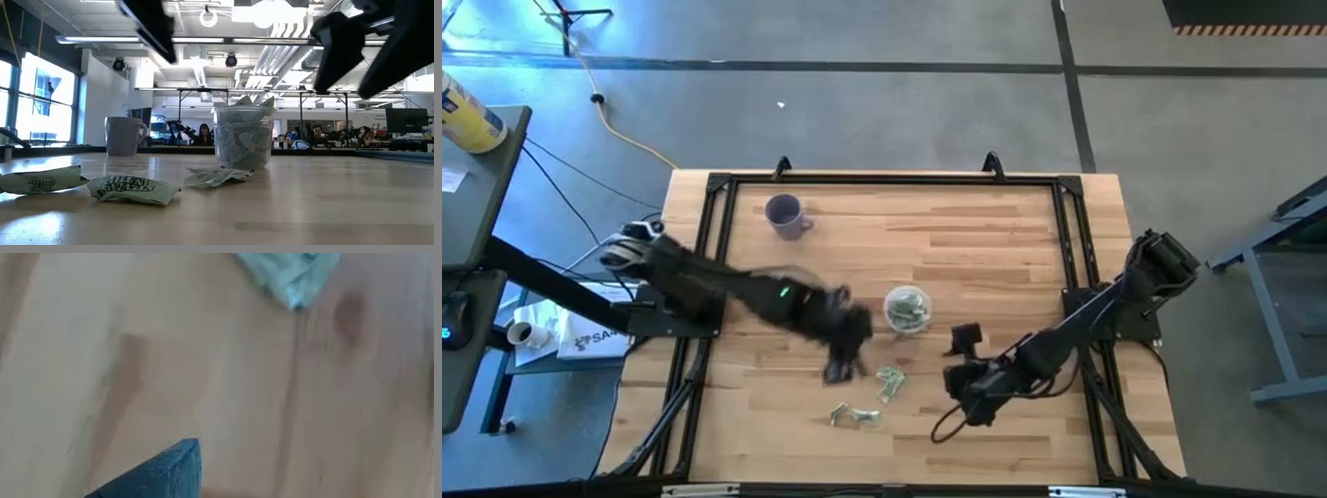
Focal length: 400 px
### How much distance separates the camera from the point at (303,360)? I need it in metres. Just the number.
0.204

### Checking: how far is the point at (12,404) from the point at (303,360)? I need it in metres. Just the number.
0.133

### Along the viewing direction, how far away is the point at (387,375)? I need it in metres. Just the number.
0.207

